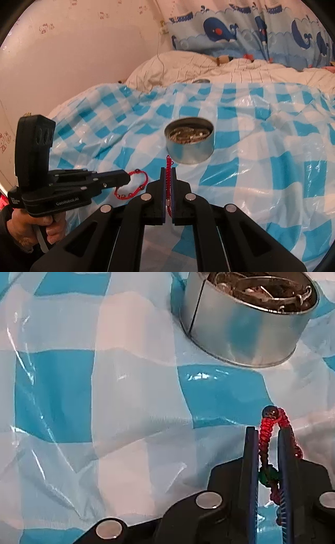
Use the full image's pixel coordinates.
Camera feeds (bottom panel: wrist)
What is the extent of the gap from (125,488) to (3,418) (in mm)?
82

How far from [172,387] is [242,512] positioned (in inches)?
4.70

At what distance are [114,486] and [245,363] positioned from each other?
0.398ft

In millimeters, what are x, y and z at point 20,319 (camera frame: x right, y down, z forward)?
(-104, -54, 199)

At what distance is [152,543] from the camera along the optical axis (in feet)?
0.241

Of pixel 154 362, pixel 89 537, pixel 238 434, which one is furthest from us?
pixel 154 362

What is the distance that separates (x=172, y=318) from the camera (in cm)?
23.0

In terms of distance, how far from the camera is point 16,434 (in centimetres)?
17.5

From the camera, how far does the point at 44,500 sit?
0.167 metres

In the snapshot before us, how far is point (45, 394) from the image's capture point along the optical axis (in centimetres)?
18.6

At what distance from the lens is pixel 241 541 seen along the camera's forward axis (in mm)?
74

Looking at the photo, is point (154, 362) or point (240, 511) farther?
point (154, 362)

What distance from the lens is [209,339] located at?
0.219 m

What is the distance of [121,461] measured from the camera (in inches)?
7.10

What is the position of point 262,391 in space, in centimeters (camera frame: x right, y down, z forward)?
(6.0, -1.0, 20.0)

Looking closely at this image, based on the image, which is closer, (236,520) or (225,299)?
(236,520)

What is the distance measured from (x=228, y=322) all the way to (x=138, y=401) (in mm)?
78

